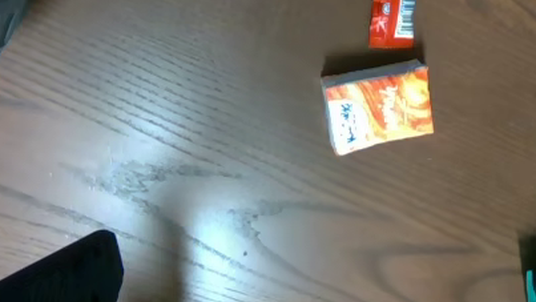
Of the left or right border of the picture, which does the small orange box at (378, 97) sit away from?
left
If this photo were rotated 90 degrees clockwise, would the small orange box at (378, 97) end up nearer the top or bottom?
bottom
